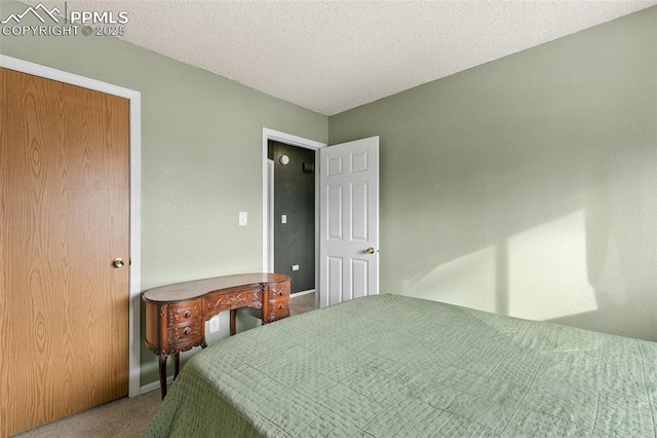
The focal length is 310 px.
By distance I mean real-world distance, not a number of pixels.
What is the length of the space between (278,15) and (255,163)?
130 centimetres

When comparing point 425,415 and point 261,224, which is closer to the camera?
point 425,415

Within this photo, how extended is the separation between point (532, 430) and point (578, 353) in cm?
61

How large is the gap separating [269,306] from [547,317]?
6.64ft

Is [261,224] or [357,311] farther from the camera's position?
[261,224]

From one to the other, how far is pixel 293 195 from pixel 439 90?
2.75 metres

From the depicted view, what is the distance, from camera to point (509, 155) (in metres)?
2.38

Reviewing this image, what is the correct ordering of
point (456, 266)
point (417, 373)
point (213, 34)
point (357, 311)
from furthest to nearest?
point (456, 266)
point (213, 34)
point (357, 311)
point (417, 373)

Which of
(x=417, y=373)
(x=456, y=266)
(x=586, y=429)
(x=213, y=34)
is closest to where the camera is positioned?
(x=586, y=429)

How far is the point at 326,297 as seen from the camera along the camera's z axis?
351 centimetres

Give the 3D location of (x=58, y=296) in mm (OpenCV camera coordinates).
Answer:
(-1645, 471, 1884)

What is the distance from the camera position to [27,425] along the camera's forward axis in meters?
1.79

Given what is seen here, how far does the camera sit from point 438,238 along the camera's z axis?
108 inches

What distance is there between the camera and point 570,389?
0.90 meters

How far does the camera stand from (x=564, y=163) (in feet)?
7.01

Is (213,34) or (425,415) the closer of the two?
(425,415)

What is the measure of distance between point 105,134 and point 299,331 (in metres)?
1.87

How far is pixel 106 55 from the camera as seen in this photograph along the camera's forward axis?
2.08m

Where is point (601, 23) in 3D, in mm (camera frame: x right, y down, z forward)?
(1764, -1265, 2004)

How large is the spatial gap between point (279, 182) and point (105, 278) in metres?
2.91

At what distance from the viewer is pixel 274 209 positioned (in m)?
4.64

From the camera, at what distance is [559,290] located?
7.06ft

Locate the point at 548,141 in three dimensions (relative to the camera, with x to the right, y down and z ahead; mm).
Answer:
(1566, -551, 2203)
